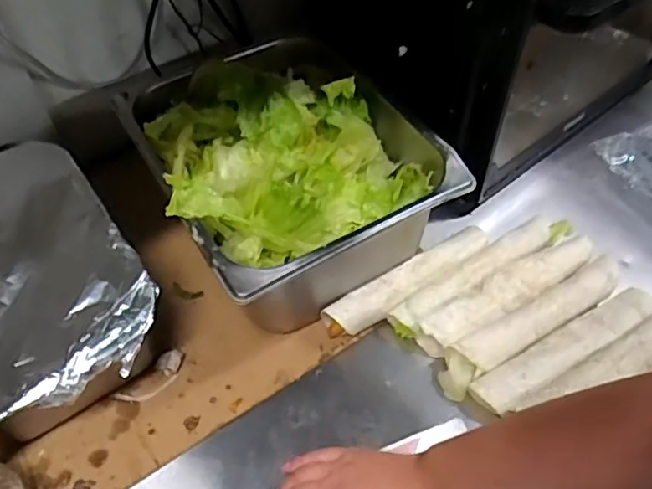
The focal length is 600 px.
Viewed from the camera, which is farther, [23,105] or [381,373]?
[23,105]

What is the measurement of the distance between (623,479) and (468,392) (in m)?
0.20

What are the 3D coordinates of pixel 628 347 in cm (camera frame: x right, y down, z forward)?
(30.0, 10.2, 59.0)

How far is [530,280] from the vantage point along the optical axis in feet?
2.10

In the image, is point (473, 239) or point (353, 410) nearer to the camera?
point (353, 410)

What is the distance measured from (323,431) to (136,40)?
20.09 inches

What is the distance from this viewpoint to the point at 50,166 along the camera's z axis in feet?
2.13

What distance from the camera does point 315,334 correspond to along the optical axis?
25.06 inches

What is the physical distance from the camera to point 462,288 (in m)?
0.64

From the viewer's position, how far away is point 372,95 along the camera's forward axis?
652mm

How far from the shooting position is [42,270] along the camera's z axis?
57.4 cm

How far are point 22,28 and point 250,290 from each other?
0.41 metres

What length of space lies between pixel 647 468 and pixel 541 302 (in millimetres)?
254

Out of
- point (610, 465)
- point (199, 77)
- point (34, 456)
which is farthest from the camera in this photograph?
point (199, 77)

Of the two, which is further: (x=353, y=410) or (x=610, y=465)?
(x=353, y=410)

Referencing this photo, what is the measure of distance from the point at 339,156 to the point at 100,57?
0.34m

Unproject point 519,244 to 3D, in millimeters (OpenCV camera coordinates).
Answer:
(219, 0, 674)

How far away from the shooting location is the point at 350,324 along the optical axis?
1.996 ft

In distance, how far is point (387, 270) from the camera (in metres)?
0.65

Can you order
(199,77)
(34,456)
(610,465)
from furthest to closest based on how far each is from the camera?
(199,77), (34,456), (610,465)

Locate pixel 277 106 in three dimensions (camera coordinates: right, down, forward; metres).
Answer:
(-0.051, -0.146, 0.630)

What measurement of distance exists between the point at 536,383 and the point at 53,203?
0.52m

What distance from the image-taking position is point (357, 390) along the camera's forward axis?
23.68 inches
